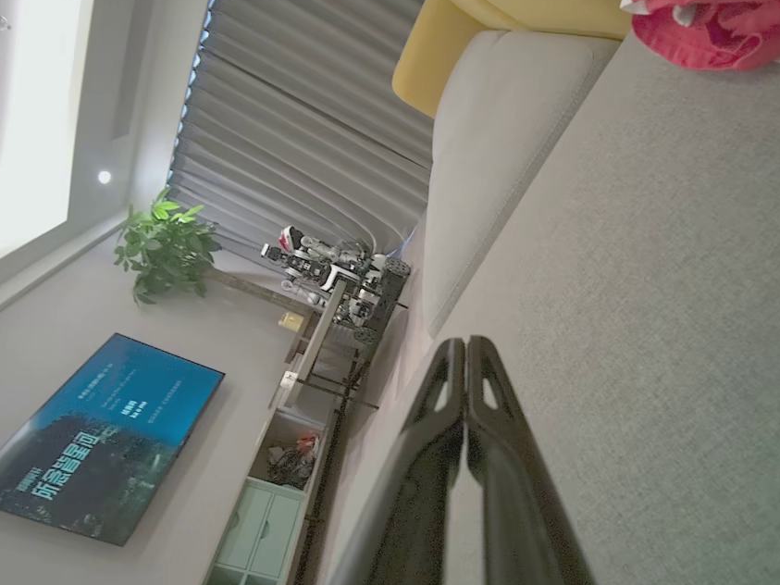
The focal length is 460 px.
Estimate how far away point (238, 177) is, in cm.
388.4
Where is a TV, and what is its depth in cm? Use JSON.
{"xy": [74, 472], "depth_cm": 213.5}
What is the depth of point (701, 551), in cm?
16.8
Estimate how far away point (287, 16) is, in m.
3.328
